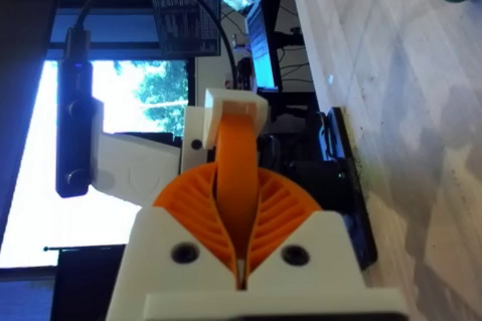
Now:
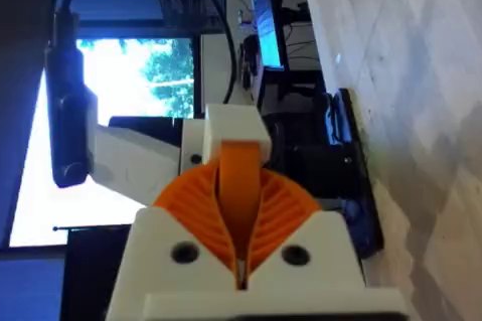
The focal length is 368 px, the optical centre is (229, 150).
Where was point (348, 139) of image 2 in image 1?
[342, 155]
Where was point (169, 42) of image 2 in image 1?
[163, 64]
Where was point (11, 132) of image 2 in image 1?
[4, 151]
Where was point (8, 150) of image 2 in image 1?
[0, 169]
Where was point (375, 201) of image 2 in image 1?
[368, 215]
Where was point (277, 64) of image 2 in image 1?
[271, 86]
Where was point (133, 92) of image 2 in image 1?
[126, 113]
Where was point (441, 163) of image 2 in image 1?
[429, 175]
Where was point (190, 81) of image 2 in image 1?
[184, 102]
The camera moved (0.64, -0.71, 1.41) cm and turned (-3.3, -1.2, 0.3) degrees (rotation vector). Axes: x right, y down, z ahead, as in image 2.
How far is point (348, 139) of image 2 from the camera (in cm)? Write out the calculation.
Same point in image 1: (342, 155)
Lens distortion: small
Without the rotation = (342, 155) rotated by (3.3, 1.2, -0.3) degrees = (351, 133)
Shift in y = 133 − 139 = -6 px, too small to triangulate
Estimated depth ≈ 41.3 cm
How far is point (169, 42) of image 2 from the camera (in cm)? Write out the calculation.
Same point in image 1: (163, 64)
Lens distortion: small
Without the rotation = (163, 64) rotated by (3.3, 1.2, -0.3) degrees = (169, 42)
Shift in x = 169 − 169 = 0 px, too small to triangulate
Estimated depth ≈ 254.5 cm
